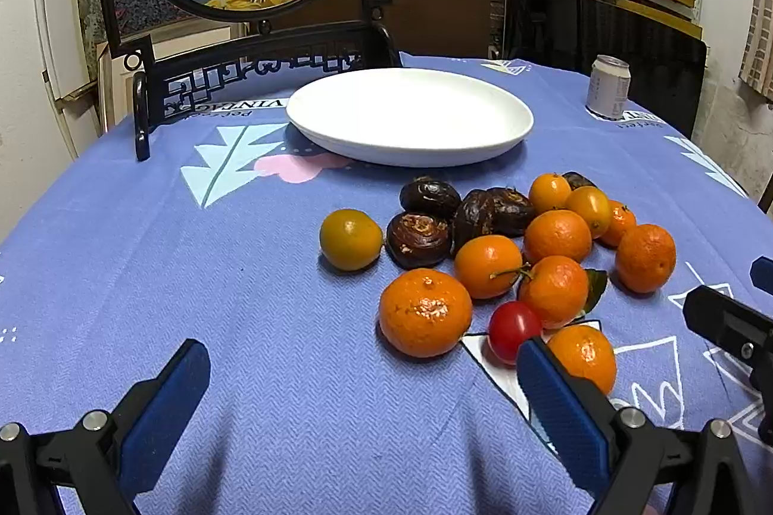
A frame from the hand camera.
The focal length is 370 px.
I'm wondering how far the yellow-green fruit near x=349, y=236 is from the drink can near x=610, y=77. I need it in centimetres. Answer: 47.7
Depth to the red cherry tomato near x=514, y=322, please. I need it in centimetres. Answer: 16.1
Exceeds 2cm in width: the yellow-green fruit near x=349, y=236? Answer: Yes.
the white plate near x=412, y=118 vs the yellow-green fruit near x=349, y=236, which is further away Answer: white plate
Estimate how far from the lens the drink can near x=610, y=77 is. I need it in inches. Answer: 16.1
